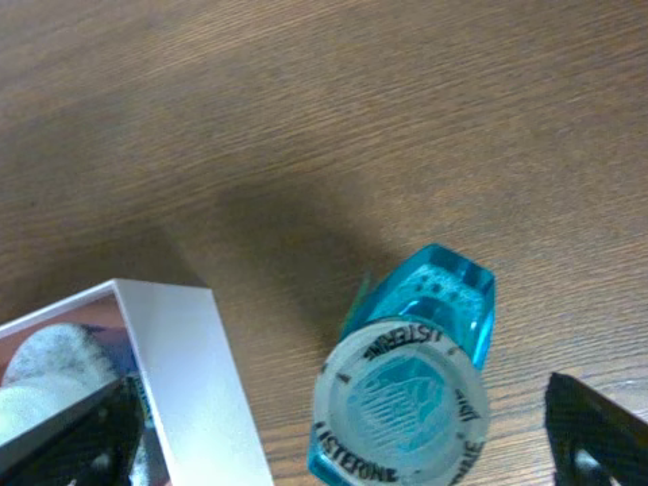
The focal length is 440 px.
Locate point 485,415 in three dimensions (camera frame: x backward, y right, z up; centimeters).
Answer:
(-7.3, 2.7, -2.9)

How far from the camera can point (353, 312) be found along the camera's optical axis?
253mm

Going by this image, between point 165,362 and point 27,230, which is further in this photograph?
point 27,230

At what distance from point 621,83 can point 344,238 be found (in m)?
0.181

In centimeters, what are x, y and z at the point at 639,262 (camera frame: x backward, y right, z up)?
(-22.9, 16.9, -1.0)

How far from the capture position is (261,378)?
25.7cm

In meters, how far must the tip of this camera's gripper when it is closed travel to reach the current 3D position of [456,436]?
0.031

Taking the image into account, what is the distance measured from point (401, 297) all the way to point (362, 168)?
15.7 cm

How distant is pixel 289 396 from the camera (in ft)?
0.828

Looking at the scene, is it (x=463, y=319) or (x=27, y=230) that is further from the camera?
(x=27, y=230)

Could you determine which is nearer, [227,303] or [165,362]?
[165,362]

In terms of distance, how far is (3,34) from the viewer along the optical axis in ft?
1.076

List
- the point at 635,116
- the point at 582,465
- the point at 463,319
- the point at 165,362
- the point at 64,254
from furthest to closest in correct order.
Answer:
the point at 64,254 > the point at 635,116 > the point at 165,362 > the point at 463,319 > the point at 582,465

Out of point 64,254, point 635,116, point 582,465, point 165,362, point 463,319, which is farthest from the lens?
point 64,254

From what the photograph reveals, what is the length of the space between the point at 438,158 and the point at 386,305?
158 mm

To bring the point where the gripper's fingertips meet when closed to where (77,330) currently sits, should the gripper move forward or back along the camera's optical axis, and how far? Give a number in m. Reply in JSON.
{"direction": "forward", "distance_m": 0.080}

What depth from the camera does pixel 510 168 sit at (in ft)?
0.815

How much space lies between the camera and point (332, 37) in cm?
28.0

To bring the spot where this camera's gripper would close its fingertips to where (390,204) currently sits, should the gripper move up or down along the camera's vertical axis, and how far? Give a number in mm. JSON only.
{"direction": "up", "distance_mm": 57}

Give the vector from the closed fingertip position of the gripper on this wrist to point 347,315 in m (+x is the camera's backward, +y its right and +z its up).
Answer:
(-0.158, 0.012, -0.007)

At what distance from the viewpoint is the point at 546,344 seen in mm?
232

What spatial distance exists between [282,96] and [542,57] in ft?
0.518

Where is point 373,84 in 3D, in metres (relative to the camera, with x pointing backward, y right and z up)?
(-0.270, 0.031, 0.098)

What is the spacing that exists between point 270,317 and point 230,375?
0.130ft

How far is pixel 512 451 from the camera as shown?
228 millimetres

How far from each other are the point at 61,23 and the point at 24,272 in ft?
0.595

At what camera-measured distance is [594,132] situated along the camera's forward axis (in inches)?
9.55
